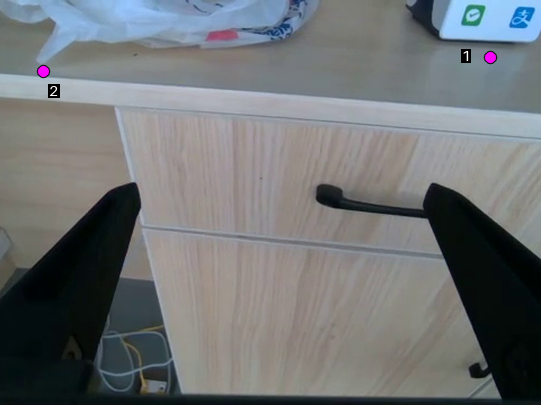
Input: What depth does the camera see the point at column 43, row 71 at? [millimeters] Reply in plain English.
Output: Roughly 272 millimeters from the viewpoint.
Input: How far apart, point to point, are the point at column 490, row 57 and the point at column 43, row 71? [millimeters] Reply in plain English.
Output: approx 371 millimeters
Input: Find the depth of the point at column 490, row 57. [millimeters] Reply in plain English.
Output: That's 341 millimeters.
